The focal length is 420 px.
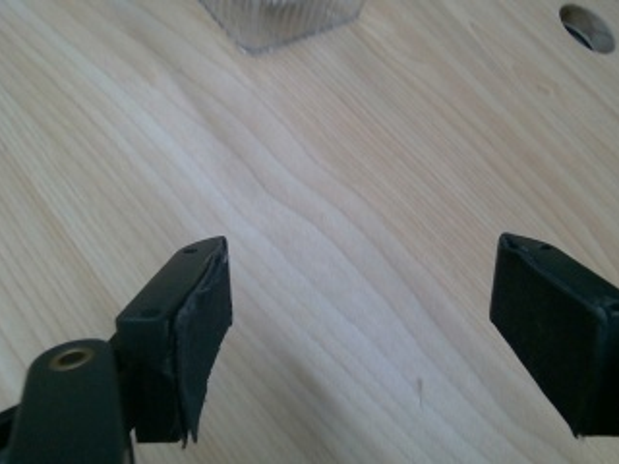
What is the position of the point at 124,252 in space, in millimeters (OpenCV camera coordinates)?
(-65, 7, 152)

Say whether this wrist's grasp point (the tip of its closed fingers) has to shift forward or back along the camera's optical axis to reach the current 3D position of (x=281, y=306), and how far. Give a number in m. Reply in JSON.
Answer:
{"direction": "forward", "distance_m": 0.047}

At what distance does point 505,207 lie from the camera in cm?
20.7

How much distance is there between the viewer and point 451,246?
18.9 centimetres

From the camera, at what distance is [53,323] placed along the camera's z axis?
0.14 meters

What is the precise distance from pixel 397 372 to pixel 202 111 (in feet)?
0.44

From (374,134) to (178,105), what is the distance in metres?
0.09

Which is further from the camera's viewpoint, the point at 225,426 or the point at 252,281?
the point at 252,281

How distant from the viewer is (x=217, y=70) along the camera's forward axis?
194mm

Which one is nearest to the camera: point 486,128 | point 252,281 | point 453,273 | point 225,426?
point 225,426

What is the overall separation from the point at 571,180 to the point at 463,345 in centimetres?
12.6

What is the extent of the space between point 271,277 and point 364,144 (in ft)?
0.27

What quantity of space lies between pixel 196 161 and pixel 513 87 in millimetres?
194

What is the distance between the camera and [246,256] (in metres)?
0.16

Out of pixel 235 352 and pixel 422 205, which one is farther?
pixel 422 205

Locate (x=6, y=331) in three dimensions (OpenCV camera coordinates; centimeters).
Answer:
(-9.3, 3.1, 13.3)

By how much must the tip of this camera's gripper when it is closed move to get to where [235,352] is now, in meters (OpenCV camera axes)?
(-0.040, 0.036, 0.036)

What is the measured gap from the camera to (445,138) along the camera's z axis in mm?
216

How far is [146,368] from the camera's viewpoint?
6.7 cm

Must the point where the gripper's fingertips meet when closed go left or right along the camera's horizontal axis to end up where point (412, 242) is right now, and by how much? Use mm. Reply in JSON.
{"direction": "right", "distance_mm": 32}

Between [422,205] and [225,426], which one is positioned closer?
[225,426]

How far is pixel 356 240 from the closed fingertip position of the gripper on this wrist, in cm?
6.7

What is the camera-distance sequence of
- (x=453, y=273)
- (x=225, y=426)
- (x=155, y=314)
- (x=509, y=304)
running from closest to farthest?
(x=155, y=314)
(x=509, y=304)
(x=225, y=426)
(x=453, y=273)

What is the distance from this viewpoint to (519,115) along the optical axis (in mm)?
239

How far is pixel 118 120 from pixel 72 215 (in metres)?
0.04

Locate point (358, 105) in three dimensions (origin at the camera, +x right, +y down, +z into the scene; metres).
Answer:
(0.025, -0.063, 0.208)

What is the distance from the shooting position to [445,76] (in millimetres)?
235
